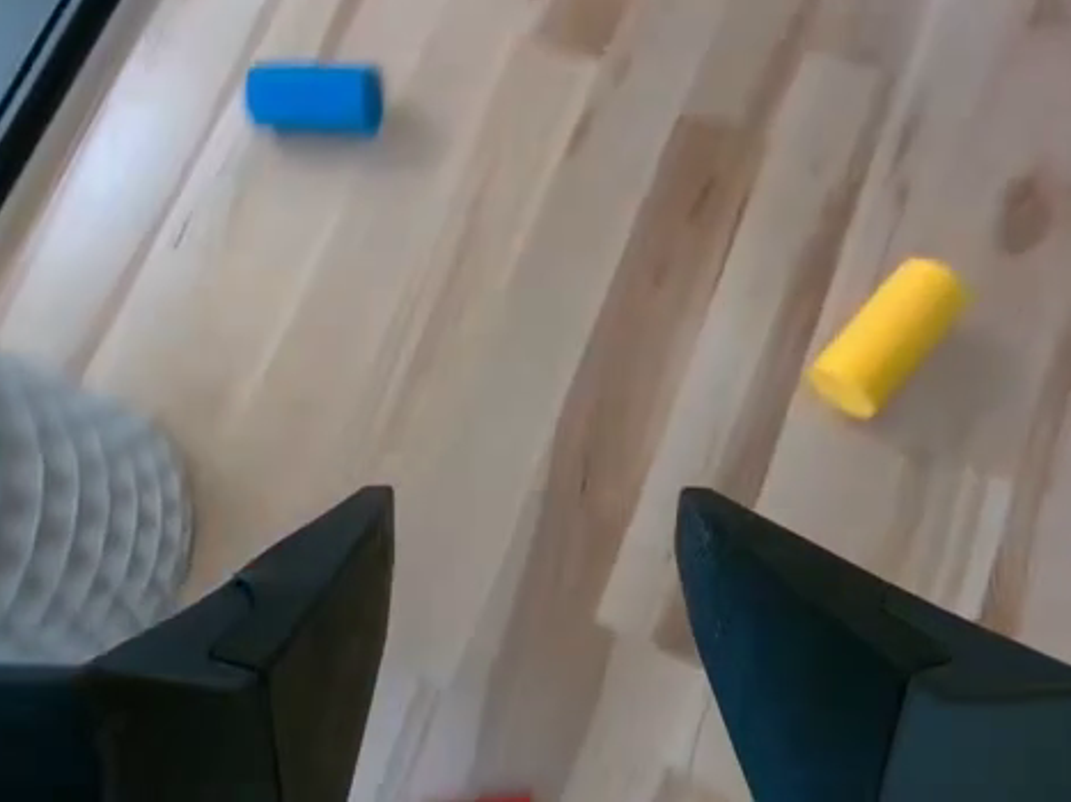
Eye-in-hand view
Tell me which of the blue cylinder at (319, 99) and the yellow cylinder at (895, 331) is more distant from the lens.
The blue cylinder.
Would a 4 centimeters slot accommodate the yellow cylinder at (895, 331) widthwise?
Yes.
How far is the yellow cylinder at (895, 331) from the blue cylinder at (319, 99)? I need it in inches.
10.6 inches.
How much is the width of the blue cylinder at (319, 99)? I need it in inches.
1.3 inches.
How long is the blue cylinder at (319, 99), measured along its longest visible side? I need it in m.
0.066 meters.
